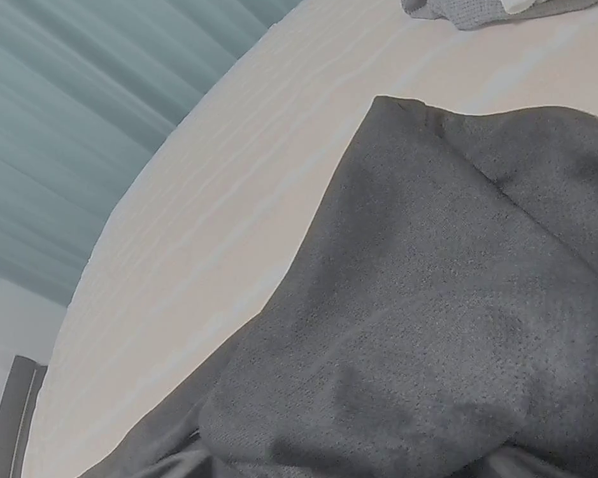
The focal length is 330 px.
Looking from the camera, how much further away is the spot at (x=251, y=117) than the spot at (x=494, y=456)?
36.4 cm.
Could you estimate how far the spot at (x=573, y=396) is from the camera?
6.1 cm.
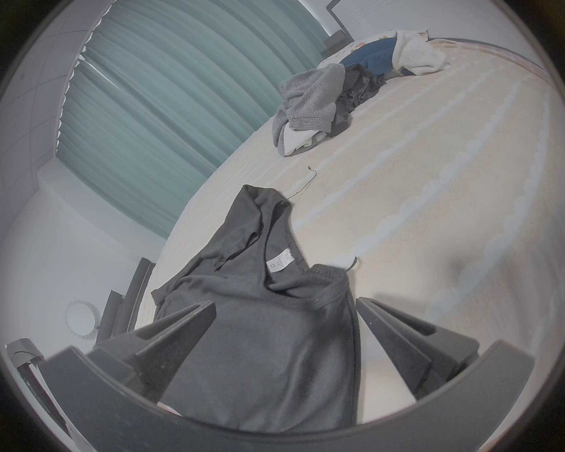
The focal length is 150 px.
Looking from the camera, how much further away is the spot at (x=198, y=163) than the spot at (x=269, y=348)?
132.5 cm.
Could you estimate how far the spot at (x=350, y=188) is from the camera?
17.5 cm.
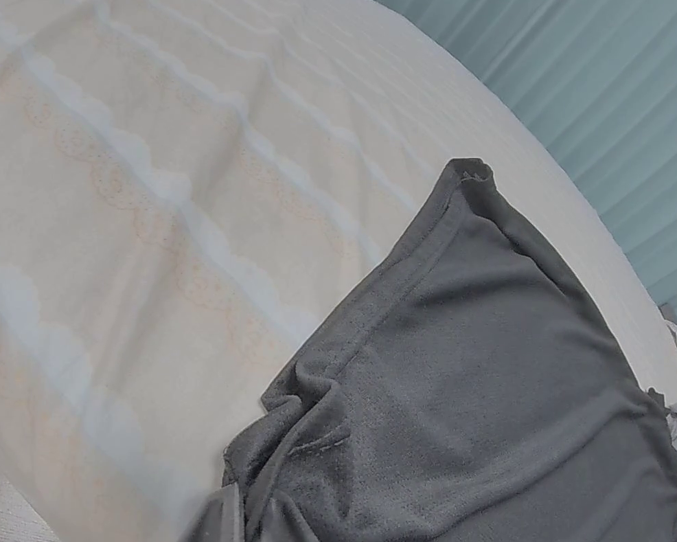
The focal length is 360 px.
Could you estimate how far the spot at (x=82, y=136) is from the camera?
12.6 cm.
